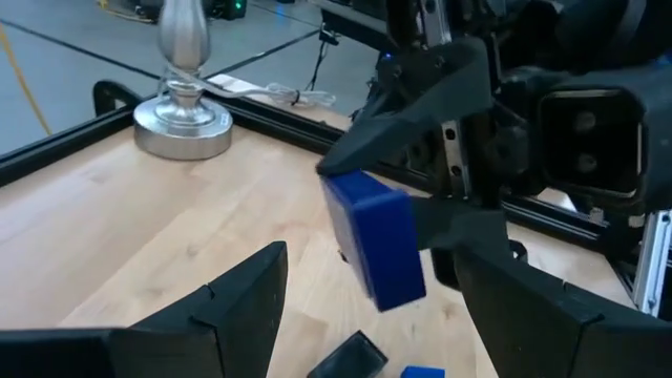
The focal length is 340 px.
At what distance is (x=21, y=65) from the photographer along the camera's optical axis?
2.13m

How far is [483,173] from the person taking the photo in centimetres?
17.2

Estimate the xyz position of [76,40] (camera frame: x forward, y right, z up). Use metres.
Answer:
(2.647, -2.065, 1.197)

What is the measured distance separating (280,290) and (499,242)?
0.11 m

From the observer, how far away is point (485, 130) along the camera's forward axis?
16.3 centimetres

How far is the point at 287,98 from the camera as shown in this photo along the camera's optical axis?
25.20 inches

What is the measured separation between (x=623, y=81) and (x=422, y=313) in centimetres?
26.9

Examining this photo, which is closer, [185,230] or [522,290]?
[522,290]

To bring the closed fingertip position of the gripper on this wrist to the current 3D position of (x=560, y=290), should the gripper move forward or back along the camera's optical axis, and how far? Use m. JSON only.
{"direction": "back", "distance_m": 0.039}

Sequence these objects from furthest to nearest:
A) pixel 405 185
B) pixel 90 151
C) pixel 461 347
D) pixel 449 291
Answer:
pixel 405 185 → pixel 90 151 → pixel 449 291 → pixel 461 347

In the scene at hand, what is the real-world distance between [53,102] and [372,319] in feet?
7.77

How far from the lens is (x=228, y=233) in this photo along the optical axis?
360 mm

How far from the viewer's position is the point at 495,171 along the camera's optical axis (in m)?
0.17

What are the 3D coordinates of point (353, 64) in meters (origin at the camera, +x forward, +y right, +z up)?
(3.709, 0.157, 1.398)

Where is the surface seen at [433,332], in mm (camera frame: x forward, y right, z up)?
(326, 90, -134)

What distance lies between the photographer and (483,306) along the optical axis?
90 millimetres

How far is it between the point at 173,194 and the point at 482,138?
34.1cm

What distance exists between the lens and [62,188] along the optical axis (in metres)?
0.35

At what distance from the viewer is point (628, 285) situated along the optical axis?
18.36 inches

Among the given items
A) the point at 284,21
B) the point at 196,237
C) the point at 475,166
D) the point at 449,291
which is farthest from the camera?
the point at 284,21

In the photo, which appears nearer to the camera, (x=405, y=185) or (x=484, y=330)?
(x=484, y=330)

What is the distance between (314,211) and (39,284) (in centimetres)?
26.5

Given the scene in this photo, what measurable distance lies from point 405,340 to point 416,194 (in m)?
0.25

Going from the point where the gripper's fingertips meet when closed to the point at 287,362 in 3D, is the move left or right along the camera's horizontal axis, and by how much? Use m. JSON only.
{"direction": "left", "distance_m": 0.051}

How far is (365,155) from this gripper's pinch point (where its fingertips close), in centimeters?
4.1

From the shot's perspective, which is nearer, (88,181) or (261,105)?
(88,181)

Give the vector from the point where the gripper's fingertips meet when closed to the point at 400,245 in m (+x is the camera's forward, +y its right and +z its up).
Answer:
(-0.012, 0.008, 0.004)
